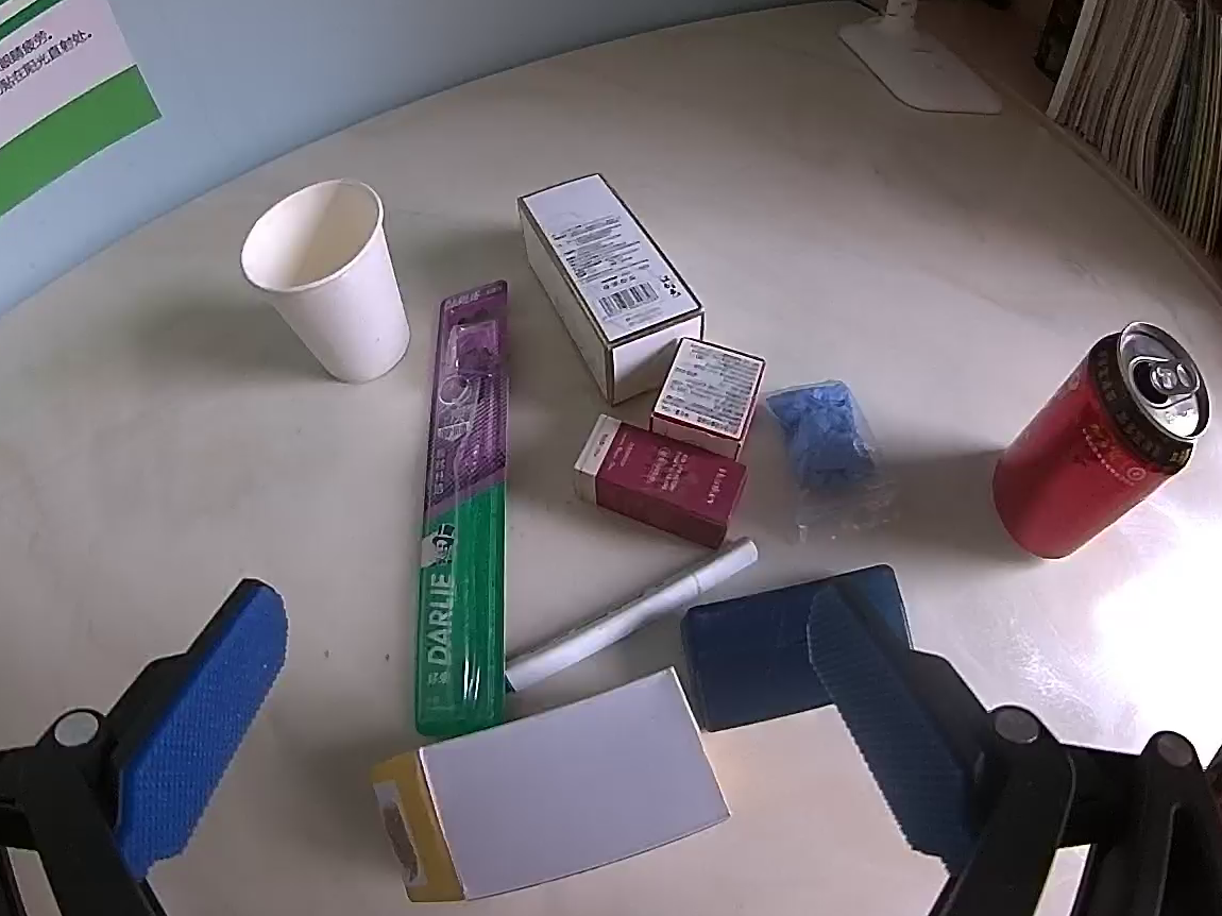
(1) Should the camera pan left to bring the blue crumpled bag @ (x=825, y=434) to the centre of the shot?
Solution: no
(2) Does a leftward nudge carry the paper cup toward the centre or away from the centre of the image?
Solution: away from the centre
